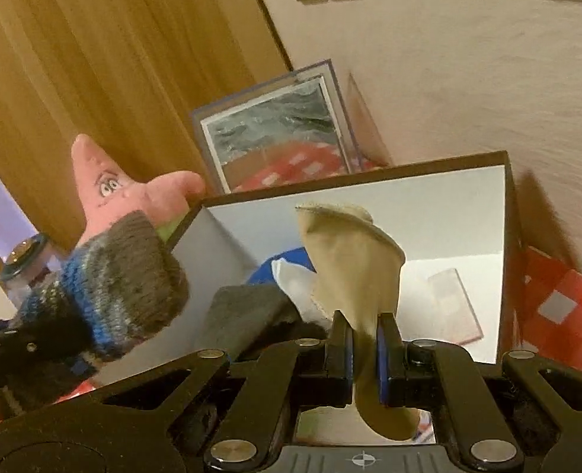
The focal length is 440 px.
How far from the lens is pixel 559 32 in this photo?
22.5 centimetres

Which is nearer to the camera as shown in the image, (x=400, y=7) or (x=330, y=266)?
(x=330, y=266)

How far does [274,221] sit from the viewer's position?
18.87 inches

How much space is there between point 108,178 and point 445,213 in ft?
1.552

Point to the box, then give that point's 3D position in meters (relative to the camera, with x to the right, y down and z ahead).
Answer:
[447, 210], at (0.139, -0.023, 0.380)

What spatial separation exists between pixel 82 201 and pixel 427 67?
516 mm

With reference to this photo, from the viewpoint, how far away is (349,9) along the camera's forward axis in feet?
1.449

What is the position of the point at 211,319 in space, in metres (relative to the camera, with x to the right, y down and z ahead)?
(-0.074, 0.075, 0.396)

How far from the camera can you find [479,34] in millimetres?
294

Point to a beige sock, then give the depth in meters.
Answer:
(352,263), 0.158 meters

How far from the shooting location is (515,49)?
26.9 centimetres

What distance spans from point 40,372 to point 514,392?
0.670 ft

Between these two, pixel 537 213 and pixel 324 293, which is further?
pixel 537 213

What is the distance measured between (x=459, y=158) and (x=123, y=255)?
262 mm

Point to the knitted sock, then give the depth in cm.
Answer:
(126, 281), 22.8 cm

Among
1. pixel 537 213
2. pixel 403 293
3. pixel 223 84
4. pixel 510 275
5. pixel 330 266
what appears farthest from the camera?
pixel 223 84

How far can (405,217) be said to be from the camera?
0.405 meters

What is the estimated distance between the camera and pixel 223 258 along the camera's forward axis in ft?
1.738

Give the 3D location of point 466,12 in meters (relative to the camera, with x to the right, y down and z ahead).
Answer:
(0.130, -0.173, 0.291)

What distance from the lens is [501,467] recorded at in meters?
0.055
